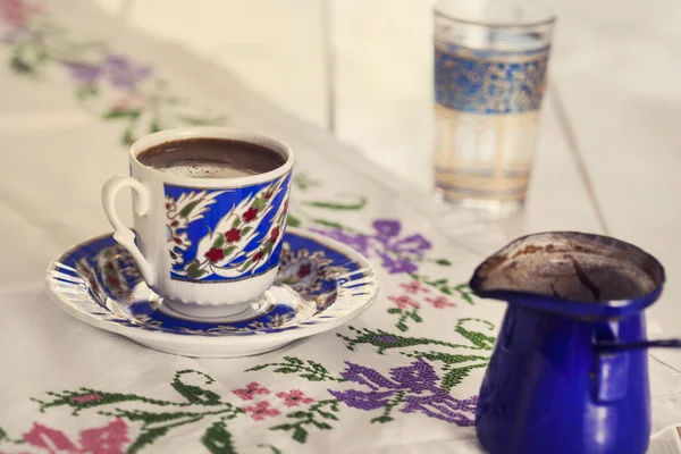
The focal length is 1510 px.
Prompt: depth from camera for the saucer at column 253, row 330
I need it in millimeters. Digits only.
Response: 521

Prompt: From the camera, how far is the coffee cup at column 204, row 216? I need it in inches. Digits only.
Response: 20.5

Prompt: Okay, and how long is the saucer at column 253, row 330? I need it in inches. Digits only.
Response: 4.6

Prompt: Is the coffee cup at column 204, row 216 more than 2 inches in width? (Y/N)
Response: Y

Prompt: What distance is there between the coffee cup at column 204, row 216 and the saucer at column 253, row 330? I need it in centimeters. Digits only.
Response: 4.3

